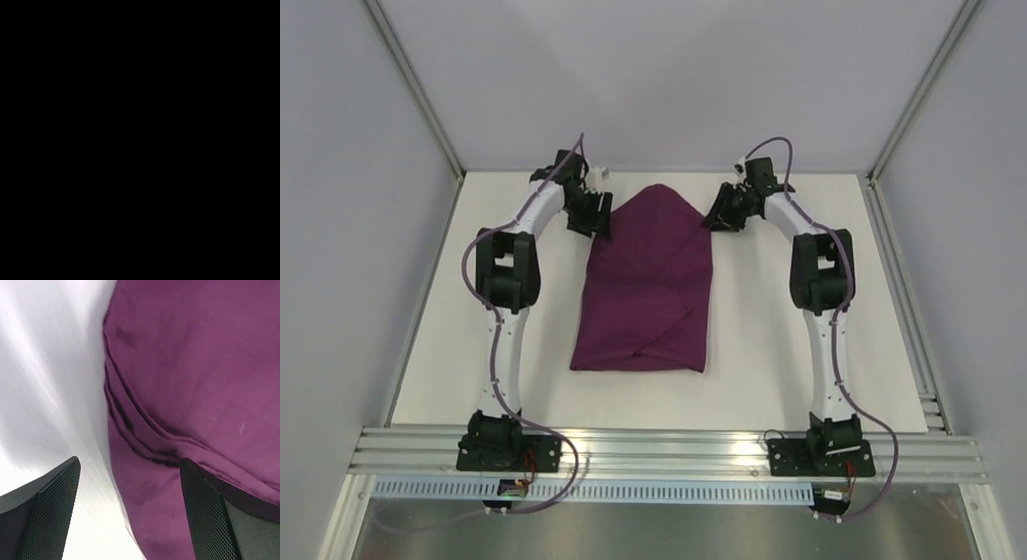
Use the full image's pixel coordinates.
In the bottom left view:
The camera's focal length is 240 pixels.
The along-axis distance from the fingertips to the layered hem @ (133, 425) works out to 2.1 centimetres.
